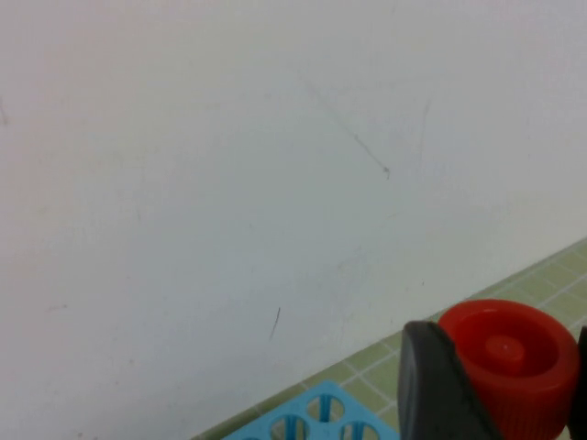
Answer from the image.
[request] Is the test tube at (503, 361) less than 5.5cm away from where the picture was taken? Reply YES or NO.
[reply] NO.
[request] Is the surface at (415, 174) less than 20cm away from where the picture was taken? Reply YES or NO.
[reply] NO.
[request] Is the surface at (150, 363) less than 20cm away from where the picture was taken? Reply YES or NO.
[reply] NO.
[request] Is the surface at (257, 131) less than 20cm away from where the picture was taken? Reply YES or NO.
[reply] NO.
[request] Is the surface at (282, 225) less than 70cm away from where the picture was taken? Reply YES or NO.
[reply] YES.
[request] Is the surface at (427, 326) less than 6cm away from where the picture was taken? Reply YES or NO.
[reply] NO.
